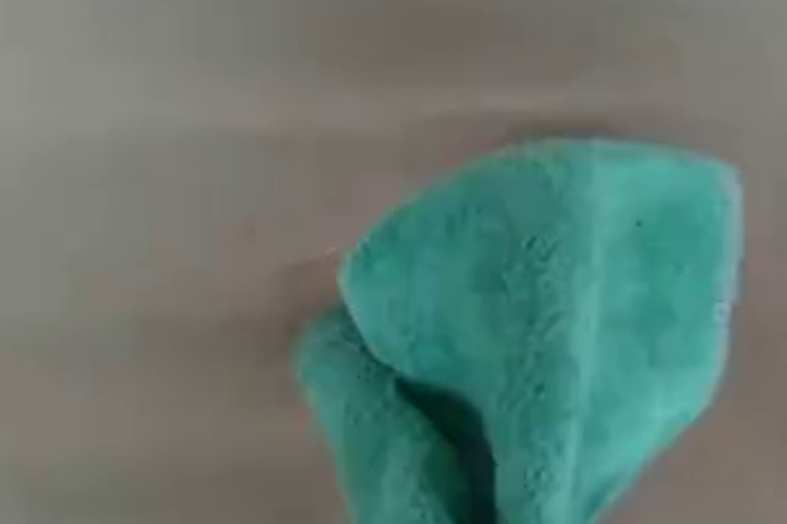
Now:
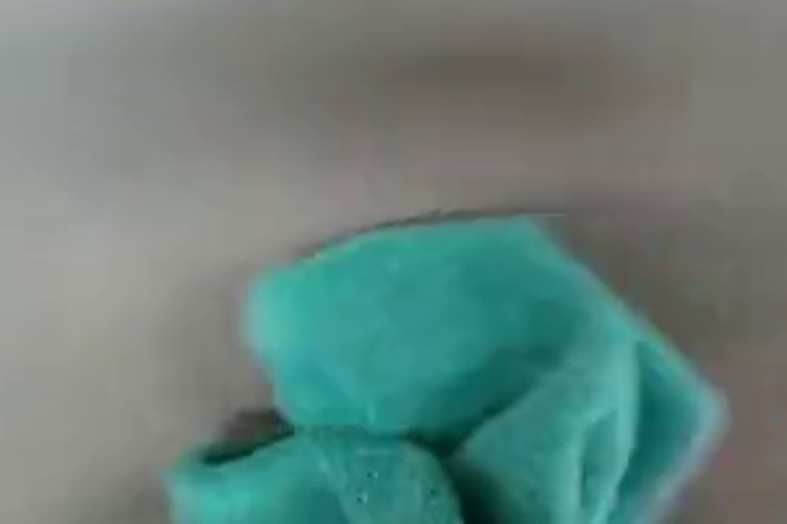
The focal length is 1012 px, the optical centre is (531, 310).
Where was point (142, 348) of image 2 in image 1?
[87, 177]
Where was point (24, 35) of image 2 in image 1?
out of view
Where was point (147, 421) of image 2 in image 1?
[80, 225]
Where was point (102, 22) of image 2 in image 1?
out of view
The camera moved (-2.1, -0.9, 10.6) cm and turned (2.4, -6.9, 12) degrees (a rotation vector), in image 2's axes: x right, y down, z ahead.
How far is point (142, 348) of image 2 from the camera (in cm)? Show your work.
Match in image 1: (87, 177)
Lens distortion: small
Corrected for the turn = (87, 177) rotated by (-2.4, 6.9, -12) degrees = (213, 303)
Parallax in x = 213 - 142 = 71 px
Pixels from centre = 213 - 531 = -318 px
Depth = (focal length · move right - pixels from centre · move ahead) / parallax = (1012 · (-2.1) - (-318) · 10.6) / 71 = (-2125.2 - (-3370.8)) / 71 = 1245.6 / 71 = 17.5 cm
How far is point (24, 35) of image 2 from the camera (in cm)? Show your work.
Match in image 1: out of view, so can't triangulate
Depth ≈ 15.5 cm
